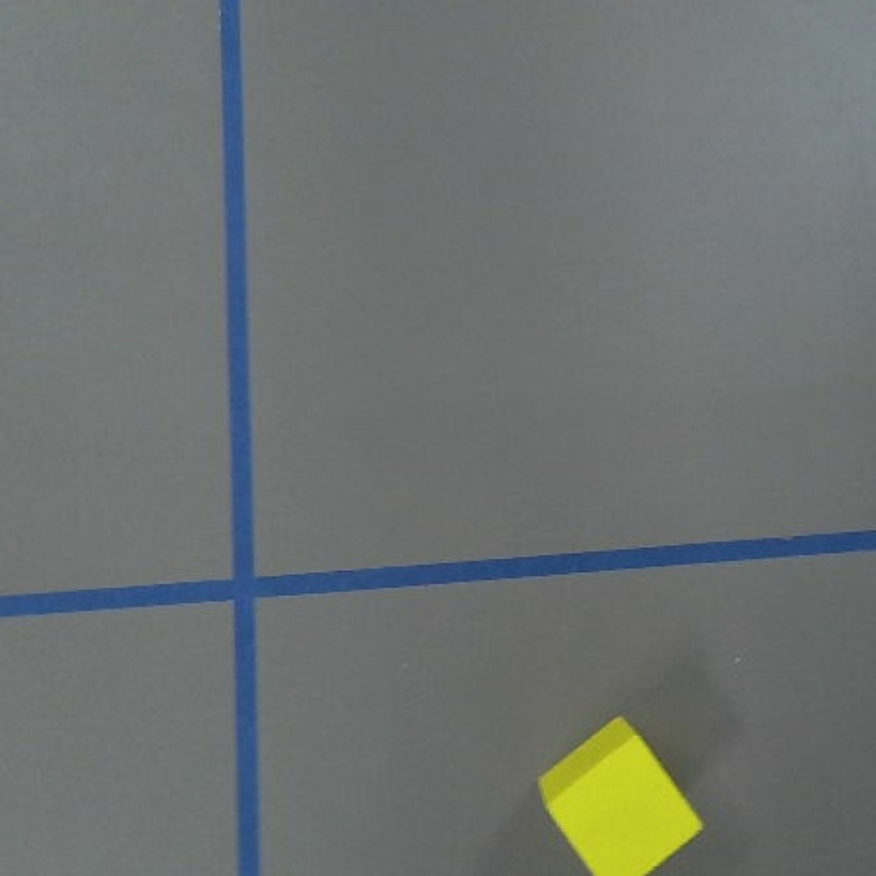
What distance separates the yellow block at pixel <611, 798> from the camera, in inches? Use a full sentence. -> The z-distance from the camera to the yellow block at pixel <611, 798> is 15.0 inches.
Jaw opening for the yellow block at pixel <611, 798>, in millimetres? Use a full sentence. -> The yellow block at pixel <611, 798> measures 50 millimetres across.
